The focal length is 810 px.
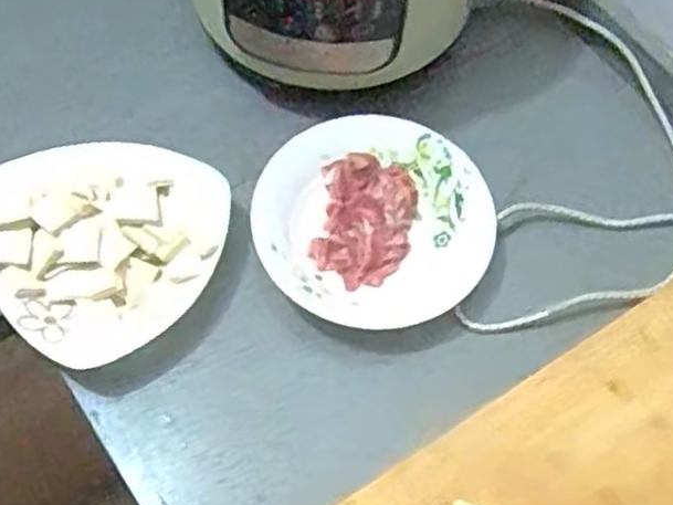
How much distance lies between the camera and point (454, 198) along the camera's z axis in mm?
697

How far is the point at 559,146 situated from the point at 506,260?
0.445ft

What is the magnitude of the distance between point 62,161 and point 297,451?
302mm

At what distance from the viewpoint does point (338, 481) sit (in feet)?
2.01

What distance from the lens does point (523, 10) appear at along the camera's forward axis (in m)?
0.80

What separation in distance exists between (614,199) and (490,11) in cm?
22.1

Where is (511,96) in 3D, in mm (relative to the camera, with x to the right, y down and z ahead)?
(165, -147, 779)

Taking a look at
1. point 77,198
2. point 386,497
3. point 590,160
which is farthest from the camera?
point 590,160

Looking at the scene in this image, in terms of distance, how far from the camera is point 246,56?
704mm

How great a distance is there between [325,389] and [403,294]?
100 millimetres

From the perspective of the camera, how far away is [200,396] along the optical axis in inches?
25.02

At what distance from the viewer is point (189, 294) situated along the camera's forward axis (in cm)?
64.2

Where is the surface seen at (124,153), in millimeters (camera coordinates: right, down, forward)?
(-176, -82, 678)

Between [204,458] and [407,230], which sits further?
[407,230]

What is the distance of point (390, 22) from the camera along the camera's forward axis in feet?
2.16

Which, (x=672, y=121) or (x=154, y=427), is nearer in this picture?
(x=154, y=427)

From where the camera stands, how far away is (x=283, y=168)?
0.69m

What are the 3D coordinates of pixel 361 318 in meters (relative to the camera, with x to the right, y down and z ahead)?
(0.020, 0.053, 0.641)

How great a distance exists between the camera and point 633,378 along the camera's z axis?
2.062ft

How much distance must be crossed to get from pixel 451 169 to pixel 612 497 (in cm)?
29.4

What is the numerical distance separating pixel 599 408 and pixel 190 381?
31.8 centimetres

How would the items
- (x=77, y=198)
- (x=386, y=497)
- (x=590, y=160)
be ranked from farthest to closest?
1. (x=590, y=160)
2. (x=77, y=198)
3. (x=386, y=497)

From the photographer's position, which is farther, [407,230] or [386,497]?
[407,230]
